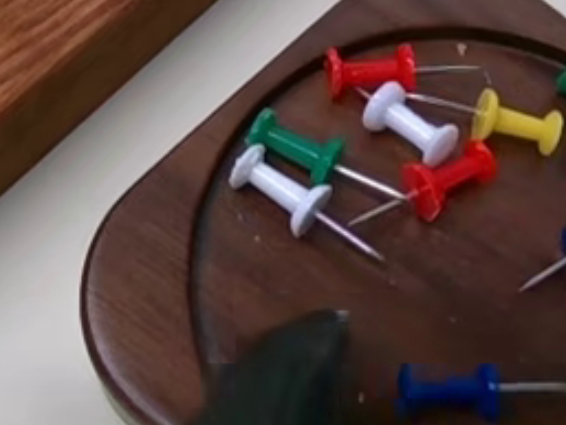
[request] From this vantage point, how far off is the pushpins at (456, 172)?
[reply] Around 130mm.
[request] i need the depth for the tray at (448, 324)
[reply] Around 122mm.
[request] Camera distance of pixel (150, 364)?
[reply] Around 113mm.
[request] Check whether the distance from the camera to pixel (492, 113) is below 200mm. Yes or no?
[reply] Yes.
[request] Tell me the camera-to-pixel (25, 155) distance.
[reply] Around 130mm.
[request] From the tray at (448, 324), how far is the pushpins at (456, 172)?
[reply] Around 24mm.
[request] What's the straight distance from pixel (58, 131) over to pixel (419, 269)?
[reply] Around 56mm.
